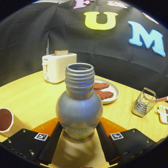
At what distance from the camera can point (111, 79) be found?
575mm

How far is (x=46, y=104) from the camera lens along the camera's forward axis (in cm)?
25.5

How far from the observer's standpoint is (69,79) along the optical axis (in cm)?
6.6

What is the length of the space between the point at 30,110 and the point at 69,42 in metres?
0.726

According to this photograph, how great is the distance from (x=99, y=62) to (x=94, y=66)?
0.204 ft

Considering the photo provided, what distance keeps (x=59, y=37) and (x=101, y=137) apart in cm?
95.9

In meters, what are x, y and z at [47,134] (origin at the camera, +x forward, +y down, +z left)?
(0.069, 0.074, 0.046)

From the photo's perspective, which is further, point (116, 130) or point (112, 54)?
point (112, 54)

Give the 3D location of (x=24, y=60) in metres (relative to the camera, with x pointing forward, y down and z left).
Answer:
(0.640, -0.324, 0.667)

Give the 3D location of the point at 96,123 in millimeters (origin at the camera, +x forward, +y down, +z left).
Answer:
(88, 60, -18)

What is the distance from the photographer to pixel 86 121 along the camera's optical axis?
0.075 metres

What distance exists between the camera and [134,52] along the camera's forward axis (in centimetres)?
39.4

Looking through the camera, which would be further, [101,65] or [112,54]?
[101,65]

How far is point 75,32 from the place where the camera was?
561mm

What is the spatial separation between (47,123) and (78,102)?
0.078 metres

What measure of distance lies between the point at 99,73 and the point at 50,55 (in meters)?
0.399

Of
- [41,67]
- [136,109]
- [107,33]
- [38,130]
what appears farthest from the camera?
[41,67]

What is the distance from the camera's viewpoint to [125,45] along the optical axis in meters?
0.408

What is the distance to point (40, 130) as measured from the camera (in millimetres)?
73

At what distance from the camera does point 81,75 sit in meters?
0.063

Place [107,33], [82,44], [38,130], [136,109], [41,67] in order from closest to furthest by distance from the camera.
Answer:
[38,130] < [136,109] < [107,33] < [82,44] < [41,67]

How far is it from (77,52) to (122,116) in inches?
25.75

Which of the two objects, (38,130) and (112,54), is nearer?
(38,130)
